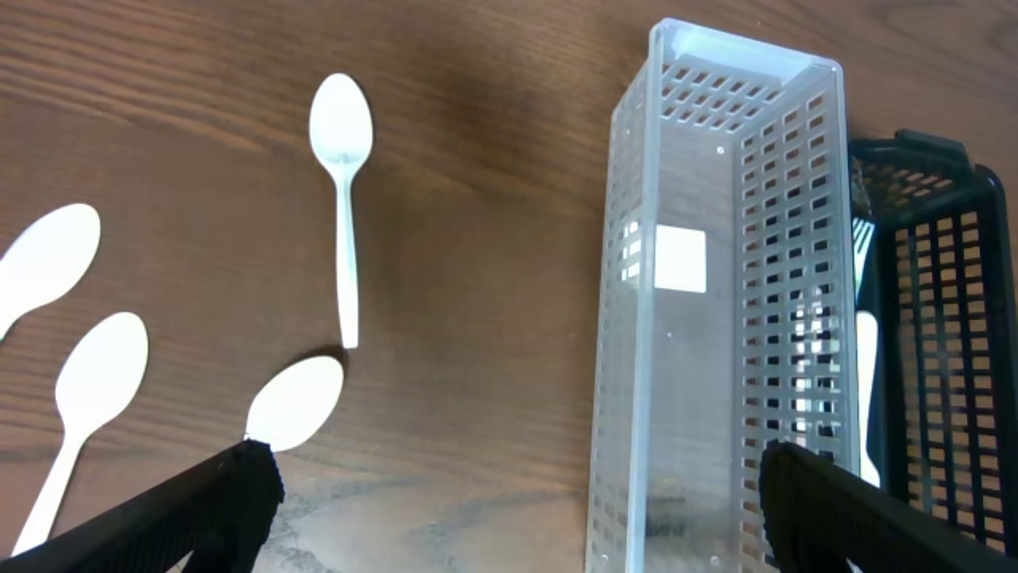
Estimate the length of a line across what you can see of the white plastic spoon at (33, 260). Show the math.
Actual size ≈ 3.9 cm
Endpoints: (14, 241), (66, 293)
Size in pixels = √((66 − 14)² + (293 − 241)²) = 74 px
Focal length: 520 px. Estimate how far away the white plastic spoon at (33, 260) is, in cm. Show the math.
Distance from the camera = focal length × actual size ÷ size in pixels = 520 × 3.9 ÷ 74 = 27.4 cm
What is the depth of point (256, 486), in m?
0.091
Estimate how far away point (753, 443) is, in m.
0.345
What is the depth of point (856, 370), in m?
0.280
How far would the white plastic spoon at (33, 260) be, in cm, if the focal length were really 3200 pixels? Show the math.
Distance from the camera = focal length × actual size ÷ size in pixels = 3200 × 3.9 ÷ 74 = 168.6 cm
